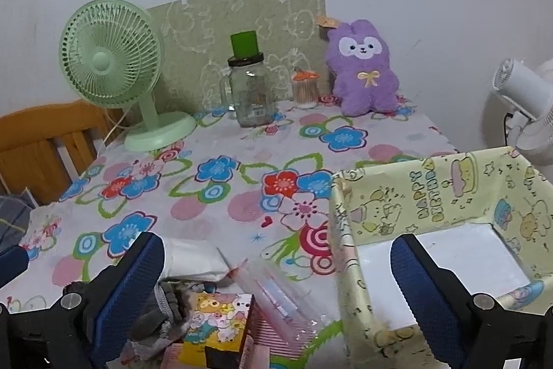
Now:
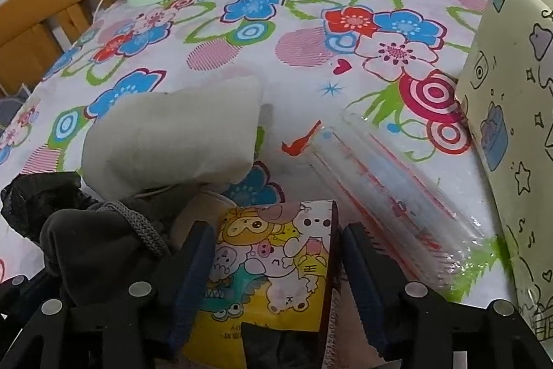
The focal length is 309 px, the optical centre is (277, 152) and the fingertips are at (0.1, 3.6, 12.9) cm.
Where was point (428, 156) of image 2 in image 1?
[306, 277]
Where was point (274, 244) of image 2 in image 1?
[221, 313]
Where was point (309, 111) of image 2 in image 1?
[241, 252]
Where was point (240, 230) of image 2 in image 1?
[206, 305]
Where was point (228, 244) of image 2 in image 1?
[200, 312]
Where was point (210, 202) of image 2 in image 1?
[192, 294]
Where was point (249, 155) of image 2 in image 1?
[207, 279]
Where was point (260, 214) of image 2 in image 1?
[216, 298]
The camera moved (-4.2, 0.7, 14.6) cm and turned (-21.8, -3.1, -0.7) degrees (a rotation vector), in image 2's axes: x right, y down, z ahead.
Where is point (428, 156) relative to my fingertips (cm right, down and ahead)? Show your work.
Match in image 1: (306, 277)
Lens distortion: too large to triangulate
Depth by eye ~ 16.0 cm
Right of the camera ~ 8.6 cm
Down from the camera ~ 0.2 cm
Offset = (right, down, depth) - fingertips = (8.6, 0.2, 16.0) - (0.1, 3.6, 12.9) = (8.5, -3.4, 3.1) cm
Between the fingers? no
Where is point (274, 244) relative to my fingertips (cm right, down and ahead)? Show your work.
Match in image 1: (221, 313)
Lens distortion: too large to triangulate
Depth by eye ~ 10.5 cm
Right of the camera = (x - centre x) * depth / focal length = (274 - 277) * 10.5 / 309 = -0.1 cm
Down from the camera = (y - centre y) * depth / focal length = (244 - 152) * 10.5 / 309 = 3.1 cm
Offset = (right, down, depth) - fingertips = (-0.1, 3.1, 10.5) - (0.1, 3.6, 12.9) = (-0.2, -0.5, -2.4) cm
Between the fingers? maybe
